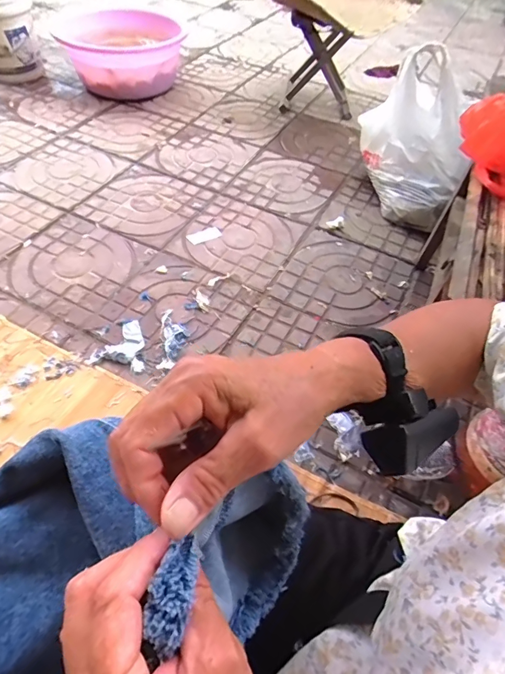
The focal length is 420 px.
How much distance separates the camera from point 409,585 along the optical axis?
0.903 ft

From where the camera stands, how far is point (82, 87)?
1628mm

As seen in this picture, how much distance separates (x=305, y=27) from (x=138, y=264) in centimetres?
95.9

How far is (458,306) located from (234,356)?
589 mm

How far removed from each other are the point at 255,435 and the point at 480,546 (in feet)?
0.546

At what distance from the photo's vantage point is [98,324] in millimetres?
926

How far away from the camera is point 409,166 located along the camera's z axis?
3.404ft

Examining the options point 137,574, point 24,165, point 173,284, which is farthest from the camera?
point 24,165

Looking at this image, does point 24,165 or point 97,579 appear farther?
point 24,165

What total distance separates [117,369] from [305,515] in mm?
635

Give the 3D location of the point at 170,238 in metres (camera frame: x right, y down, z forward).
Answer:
(-0.217, -0.259, 1.104)

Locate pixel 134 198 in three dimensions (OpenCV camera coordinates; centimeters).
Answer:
(-34.0, -39.8, 120.5)

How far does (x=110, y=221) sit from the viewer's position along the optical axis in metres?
1.139

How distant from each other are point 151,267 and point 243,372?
2.931 feet

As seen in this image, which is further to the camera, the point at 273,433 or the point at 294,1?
the point at 294,1

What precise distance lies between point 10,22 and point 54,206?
944 millimetres

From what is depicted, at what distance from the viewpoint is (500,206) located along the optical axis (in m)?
0.572

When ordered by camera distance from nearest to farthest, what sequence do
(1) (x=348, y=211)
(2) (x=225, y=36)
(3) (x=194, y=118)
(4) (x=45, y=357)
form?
1. (4) (x=45, y=357)
2. (1) (x=348, y=211)
3. (3) (x=194, y=118)
4. (2) (x=225, y=36)

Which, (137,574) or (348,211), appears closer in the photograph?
(137,574)

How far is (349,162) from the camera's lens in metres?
1.266

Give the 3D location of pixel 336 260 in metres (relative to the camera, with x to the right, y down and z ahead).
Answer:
(0.213, -0.193, 1.054)

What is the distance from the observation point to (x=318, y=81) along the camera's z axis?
1.514 m

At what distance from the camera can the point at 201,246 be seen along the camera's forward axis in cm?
108.4
